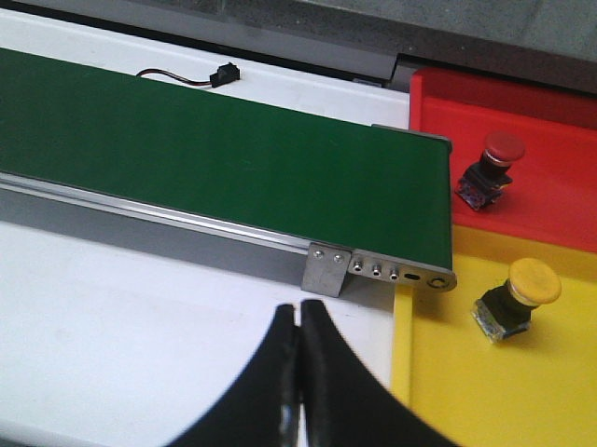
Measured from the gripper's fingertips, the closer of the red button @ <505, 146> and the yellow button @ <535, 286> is the yellow button.
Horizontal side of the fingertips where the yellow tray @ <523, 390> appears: right
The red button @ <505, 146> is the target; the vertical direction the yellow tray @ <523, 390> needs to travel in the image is up.
